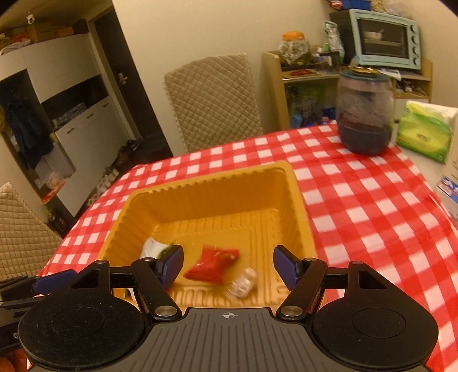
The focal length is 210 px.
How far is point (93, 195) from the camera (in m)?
2.01
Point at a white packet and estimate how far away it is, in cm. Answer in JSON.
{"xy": [153, 247], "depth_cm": 30.3}
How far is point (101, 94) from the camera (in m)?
2.35
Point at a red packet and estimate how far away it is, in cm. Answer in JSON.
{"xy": [213, 263], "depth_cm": 24.5}
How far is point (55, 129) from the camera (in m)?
1.66
